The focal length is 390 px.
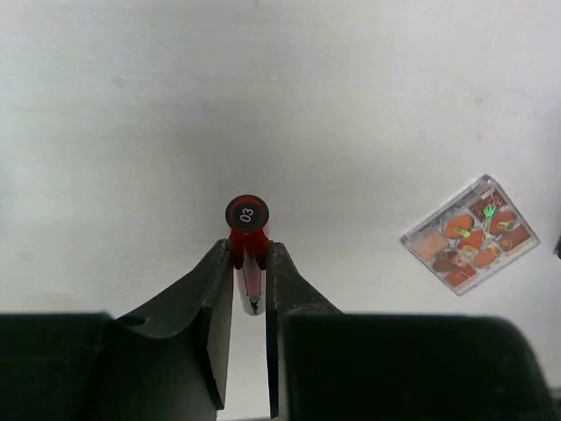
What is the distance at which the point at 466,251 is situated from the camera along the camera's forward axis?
0.867 feet

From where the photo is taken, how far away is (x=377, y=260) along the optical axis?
26.1cm

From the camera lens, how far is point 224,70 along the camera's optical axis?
175 mm

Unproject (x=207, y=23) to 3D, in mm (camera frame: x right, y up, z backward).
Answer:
(-31, 80, -163)

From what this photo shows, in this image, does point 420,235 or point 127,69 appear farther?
point 420,235

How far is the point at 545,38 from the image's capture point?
0.19 meters

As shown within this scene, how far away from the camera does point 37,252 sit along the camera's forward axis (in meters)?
0.22

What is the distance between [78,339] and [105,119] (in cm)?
16.9

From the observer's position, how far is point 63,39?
0.16m

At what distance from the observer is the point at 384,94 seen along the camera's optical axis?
195 millimetres

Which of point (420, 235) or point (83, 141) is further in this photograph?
point (420, 235)

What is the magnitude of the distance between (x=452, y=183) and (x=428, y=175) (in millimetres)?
18

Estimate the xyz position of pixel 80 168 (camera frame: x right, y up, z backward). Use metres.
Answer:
(-0.100, 0.021, -0.191)

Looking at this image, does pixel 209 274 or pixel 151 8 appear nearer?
pixel 209 274

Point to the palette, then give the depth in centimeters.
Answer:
(470, 248), 26.3 centimeters

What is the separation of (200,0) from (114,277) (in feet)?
0.54

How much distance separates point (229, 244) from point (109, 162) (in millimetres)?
95

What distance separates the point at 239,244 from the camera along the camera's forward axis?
12.6 cm
